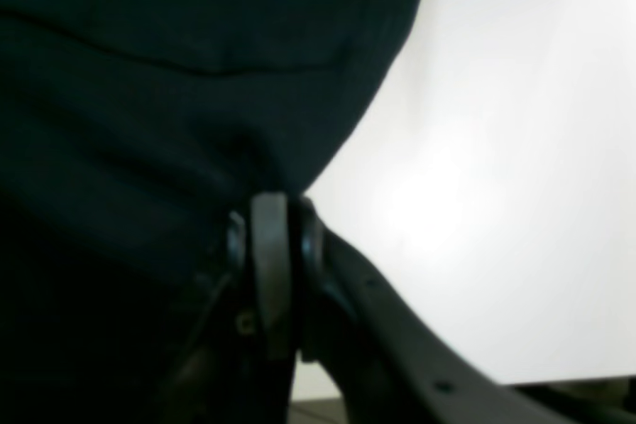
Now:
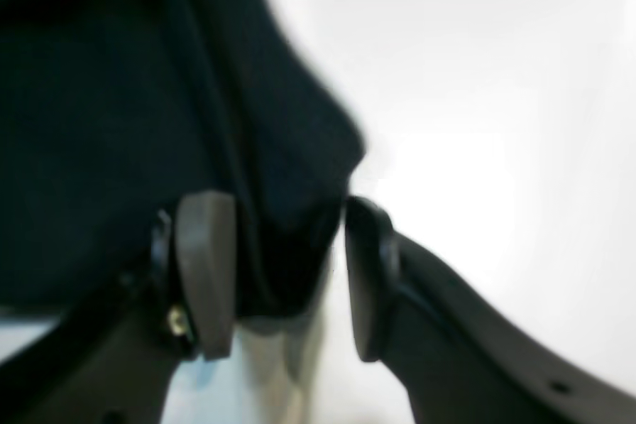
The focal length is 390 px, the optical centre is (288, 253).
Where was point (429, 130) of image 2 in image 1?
out of view
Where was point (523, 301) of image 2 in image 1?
[535, 55]
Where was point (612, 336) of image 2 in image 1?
[590, 90]
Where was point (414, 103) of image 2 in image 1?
out of view
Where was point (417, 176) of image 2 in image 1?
out of view
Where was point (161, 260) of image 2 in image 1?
on the gripper
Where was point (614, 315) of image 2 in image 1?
[590, 77]
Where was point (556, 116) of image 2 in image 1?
out of view
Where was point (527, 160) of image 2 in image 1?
out of view
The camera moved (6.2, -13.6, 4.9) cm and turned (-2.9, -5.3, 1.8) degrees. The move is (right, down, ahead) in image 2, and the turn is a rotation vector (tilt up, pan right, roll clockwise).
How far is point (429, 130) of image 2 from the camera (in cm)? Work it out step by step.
In image 1: out of view, so can't triangulate
Estimated depth ≈ 13.2 cm
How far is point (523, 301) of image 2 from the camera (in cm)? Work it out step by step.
In image 1: (535, 55)
Lens distortion: small
With the camera's turn undone = (535, 55) rotated by (2.9, 5.3, -1.8) degrees = (590, 6)
Parallax in y = 6 - 301 = -295 px
Pixels from centre = 6 - 253 = -247 px
Depth = (focal length × move down - pixels from centre × move ahead) / parallax = (390 × (-13.6) - (-247) × 4.9) / (-295) = (-5304 - (-1210.3)) / (-295) = -4093.7 / (-295) = 13.9 cm
